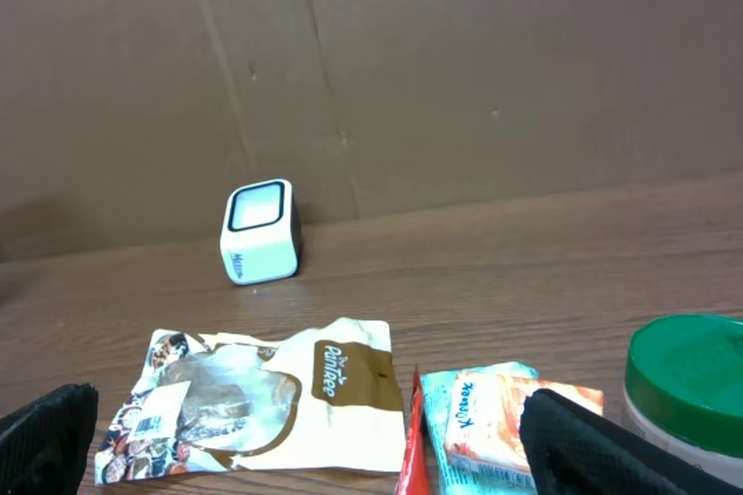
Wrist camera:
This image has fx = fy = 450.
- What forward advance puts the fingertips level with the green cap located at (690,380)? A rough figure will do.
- 8 cm.
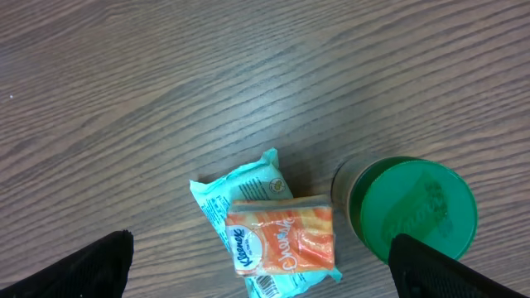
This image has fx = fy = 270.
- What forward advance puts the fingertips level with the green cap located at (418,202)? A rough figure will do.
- 5 cm.
